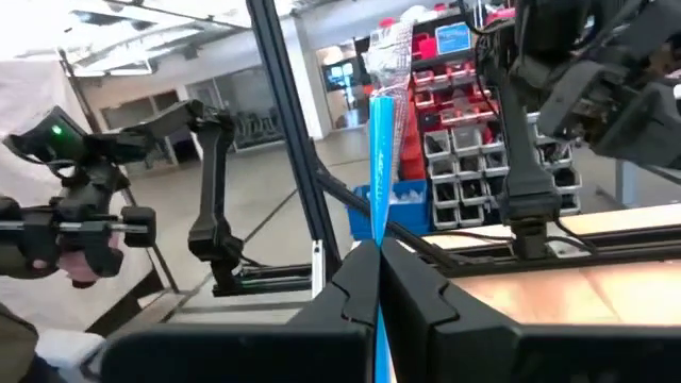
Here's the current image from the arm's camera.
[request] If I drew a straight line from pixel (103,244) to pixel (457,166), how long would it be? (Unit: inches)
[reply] 77.4 inches
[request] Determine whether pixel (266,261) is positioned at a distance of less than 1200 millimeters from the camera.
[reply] No
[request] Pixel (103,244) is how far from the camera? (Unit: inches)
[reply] 17.0 inches
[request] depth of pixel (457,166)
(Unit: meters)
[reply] 2.105 meters
